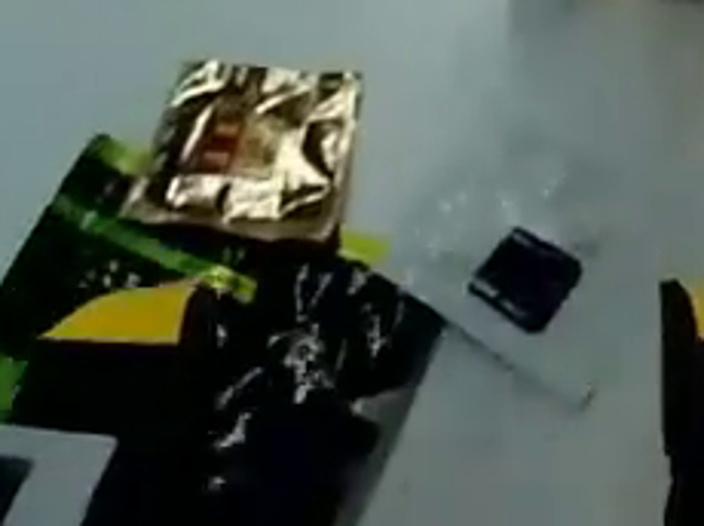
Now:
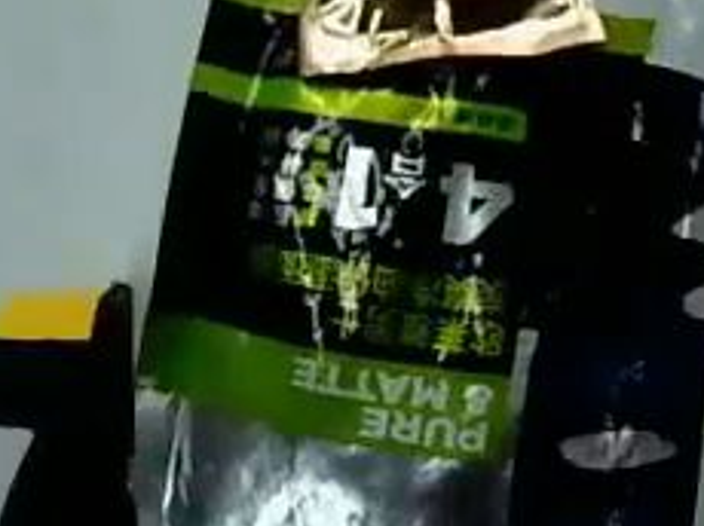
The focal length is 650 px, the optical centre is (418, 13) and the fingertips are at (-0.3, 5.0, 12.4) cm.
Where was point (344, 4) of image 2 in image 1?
[164, 177]
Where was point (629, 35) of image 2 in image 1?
[359, 244]
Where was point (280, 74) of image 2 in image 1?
[107, 213]
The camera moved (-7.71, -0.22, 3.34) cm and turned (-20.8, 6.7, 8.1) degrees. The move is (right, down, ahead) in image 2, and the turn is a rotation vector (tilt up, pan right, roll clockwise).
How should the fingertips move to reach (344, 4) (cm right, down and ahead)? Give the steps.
Match in image 1: (164, 177)
Lens distortion: too large to triangulate
Depth ≈ 14.2 cm
Right of the camera = (x - centre x) · depth / focal length = (344 - 418) · 14.2 / 650 = -1.6 cm
Down from the camera = (y - centre y) · depth / focal length = (4 - 13) · 14.2 / 650 = -0.2 cm
From the fingertips = (right, down, depth) - fingertips = (-1.6, -0.2, 14.2) - (-0.3, 5.0, 12.4) = (-1.3, -5.2, 1.8) cm
Between the fingers? no
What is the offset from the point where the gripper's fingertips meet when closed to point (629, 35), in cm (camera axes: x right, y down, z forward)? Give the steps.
Match in image 1: (359, 244)
Lens distortion: small
Without the rotation = (359, 244) rotated by (20.8, -6.7, -8.1) degrees = (302, 12)
Parallax in x = 302 - 629 = -327 px
Pixels from centre = 302 - 418 = -116 px
Depth = (focal length · move right - pixels from centre · move ahead) / parallax = (650 · (-7.71) - (-116) · 3.34) / (-327) = (-5011.5 - (-387.44)) / (-327) = -4624.06 / (-327) = 14.1 cm
Right of the camera = (x - centre x) · depth / focal length = (629 - 418) · 14.1 / 650 = 4.6 cm
Down from the camera = (y - centre y) · depth / focal length = (35 - 13) · 14.1 / 650 = 0.5 cm
From the fingertips = (right, down, depth) - fingertips = (4.6, 0.5, 14.1) - (-0.3, 5.0, 12.4) = (4.9, -4.5, 1.7) cm
Between the fingers? no
